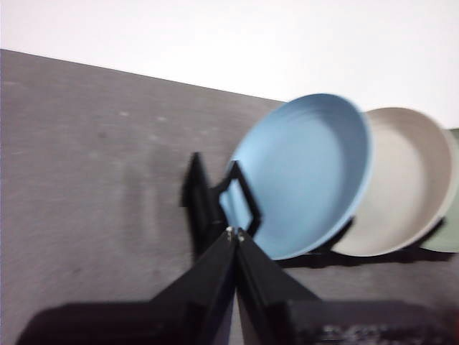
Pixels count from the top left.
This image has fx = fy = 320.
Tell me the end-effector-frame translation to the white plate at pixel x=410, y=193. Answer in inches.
right by 8.1 inches; down by 3.3 inches; forward by 9.2 inches
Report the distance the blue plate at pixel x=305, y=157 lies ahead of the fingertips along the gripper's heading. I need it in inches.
about 10.1 inches
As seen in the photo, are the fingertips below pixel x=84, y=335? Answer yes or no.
no
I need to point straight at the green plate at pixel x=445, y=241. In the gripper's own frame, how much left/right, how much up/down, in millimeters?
right by 289 millimeters; down by 172 millimeters
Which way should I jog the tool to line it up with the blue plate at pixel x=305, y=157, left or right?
right
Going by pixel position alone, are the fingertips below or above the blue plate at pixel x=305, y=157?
below
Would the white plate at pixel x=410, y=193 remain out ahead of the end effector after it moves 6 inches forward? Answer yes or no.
yes
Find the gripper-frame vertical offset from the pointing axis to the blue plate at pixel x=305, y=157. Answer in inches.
down by 1.9 inches
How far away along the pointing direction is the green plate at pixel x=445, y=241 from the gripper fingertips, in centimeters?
about 27.2 centimeters
